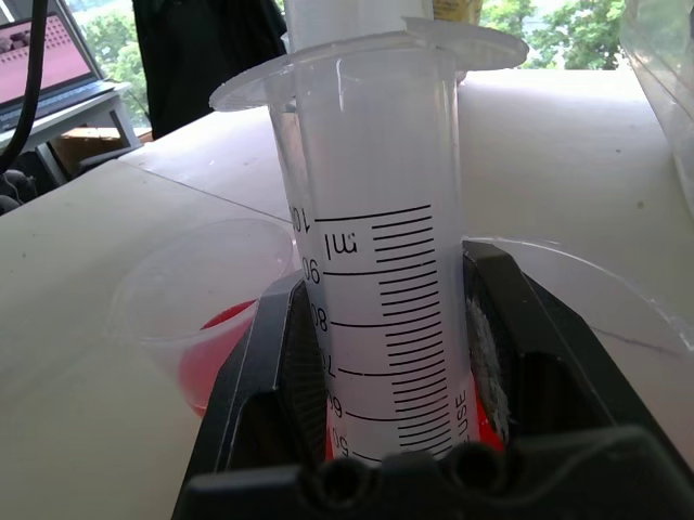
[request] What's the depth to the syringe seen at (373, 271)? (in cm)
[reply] 7.7 cm
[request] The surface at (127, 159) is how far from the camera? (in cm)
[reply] 54.3 cm
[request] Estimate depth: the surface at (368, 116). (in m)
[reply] 0.073 m
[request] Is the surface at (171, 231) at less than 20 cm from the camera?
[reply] No
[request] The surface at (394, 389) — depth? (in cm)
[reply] 8.4 cm
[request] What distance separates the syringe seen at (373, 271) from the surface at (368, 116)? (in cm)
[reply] 2.7 cm
